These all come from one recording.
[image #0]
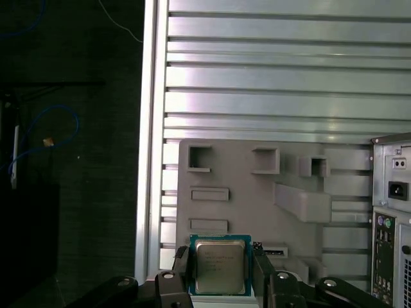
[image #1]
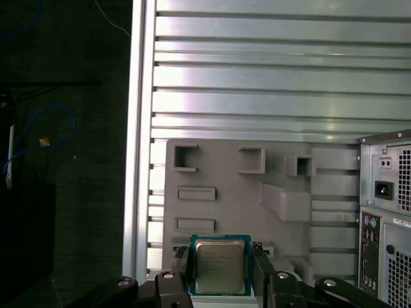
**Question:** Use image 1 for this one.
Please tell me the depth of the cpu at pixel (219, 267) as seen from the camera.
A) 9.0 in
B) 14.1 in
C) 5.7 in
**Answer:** C) 5.7 in

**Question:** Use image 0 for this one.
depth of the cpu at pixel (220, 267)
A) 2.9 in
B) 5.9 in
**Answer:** B) 5.9 in

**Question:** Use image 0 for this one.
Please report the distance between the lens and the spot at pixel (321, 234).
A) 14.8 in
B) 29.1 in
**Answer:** A) 14.8 in

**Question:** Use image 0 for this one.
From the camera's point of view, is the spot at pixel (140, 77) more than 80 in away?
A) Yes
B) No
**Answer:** B) No

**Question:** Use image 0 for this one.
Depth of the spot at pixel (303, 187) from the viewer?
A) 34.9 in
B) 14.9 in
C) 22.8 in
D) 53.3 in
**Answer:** B) 14.9 in

